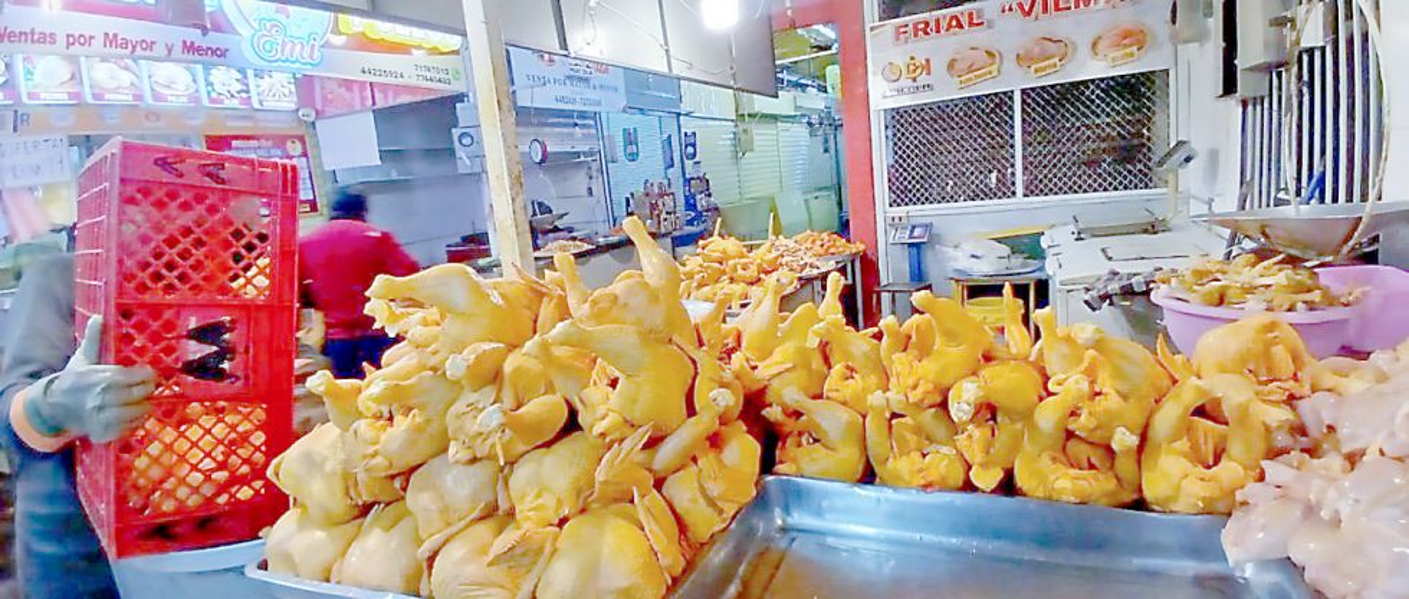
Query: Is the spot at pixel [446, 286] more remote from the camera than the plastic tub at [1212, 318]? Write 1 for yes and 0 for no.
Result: 0
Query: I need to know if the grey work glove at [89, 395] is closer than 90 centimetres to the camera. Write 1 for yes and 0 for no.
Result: 0
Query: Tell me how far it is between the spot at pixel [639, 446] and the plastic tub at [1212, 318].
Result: ~136.9 centimetres.
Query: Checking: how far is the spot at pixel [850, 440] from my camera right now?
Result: ~152.5 centimetres.
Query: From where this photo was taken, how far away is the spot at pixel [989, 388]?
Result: ~137.3 centimetres.
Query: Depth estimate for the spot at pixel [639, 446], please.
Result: ~136.3 centimetres.
